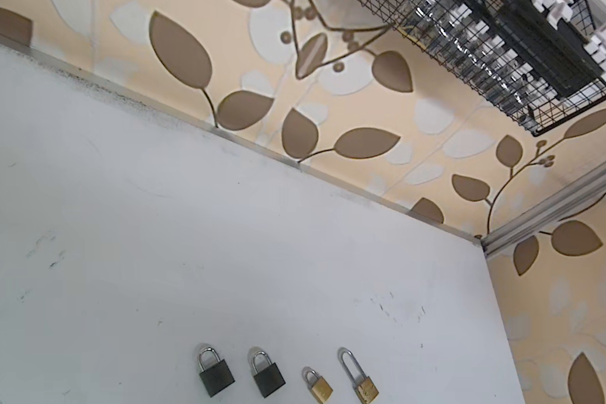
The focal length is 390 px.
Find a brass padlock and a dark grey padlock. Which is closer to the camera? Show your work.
Brass padlock: at (365, 389), depth ≈ 54.3 cm
Dark grey padlock: at (268, 377), depth ≈ 48.2 cm
Comparison: 48.2 < 54.3
Answer: dark grey padlock
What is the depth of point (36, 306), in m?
0.401
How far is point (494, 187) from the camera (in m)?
0.800
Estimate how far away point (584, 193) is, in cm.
77.1
